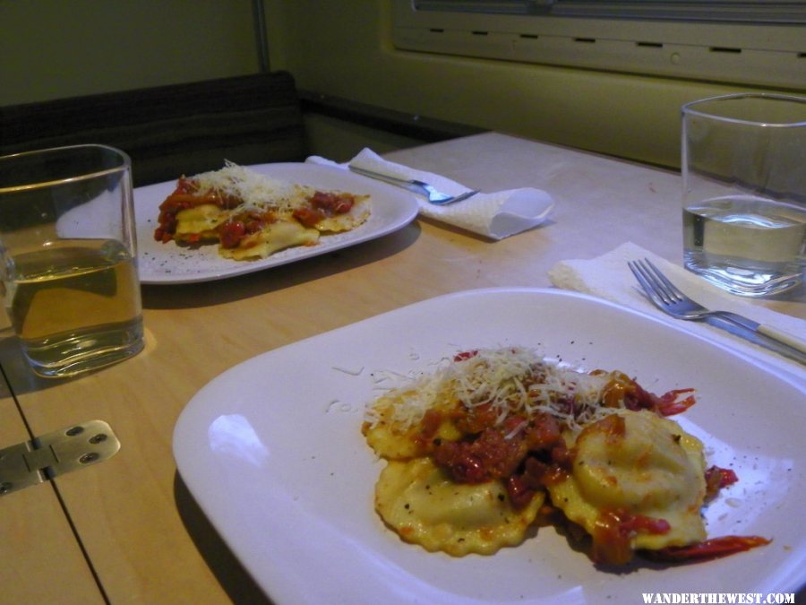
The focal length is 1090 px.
line length the folded napkin near <470, 210> to the grated parmesan cheese near <498, 390> (cm): 24.2
the silver fork near <416, 187> z distance from camera (cm): 79.4
the white rectangular plate near <218, 268> or the grated parmesan cheese near <498, 390> in front: grated parmesan cheese
more distant of the spot at <620, 101> / the spot at <21, 429>: spot at <620, 101>
spatial distance the white rectangular plate near <218, 268> to the spot at <21, 429> (cm): 17.2
the folded napkin near <470, 210> depth (from camera) (cm): 72.3
